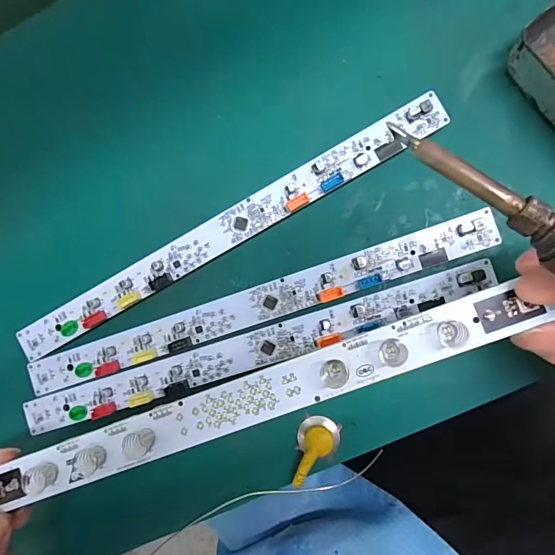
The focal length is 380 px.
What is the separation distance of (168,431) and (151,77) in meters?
0.367

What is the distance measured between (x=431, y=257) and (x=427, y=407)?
8.7cm

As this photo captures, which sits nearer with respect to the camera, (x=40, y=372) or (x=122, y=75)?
(x=40, y=372)

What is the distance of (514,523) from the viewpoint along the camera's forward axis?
404 millimetres

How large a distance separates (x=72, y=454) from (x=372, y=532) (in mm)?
290

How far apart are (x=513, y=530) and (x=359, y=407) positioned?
32.7cm

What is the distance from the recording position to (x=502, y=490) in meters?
0.421

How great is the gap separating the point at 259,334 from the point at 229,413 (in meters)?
0.060

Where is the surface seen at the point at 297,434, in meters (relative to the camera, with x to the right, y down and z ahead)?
(0.012, 0.095, 0.230)

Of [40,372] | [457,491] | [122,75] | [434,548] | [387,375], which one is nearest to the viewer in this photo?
[387,375]

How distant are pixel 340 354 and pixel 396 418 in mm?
88

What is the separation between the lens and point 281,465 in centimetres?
23.2

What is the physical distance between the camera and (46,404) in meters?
0.237

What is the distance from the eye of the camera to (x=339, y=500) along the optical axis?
0.404 m

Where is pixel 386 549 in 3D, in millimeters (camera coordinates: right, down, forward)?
(96, 239, 335)

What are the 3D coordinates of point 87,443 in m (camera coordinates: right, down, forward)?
(-0.089, 0.078, 0.178)

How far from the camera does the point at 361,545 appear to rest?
1.132 ft

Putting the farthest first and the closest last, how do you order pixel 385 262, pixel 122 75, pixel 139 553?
pixel 139 553
pixel 122 75
pixel 385 262

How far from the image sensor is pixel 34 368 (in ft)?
0.783

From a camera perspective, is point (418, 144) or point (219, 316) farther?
point (219, 316)

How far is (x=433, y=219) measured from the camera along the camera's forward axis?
0.224m

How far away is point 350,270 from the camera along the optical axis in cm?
21.9

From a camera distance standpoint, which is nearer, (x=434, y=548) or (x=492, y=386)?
(x=492, y=386)
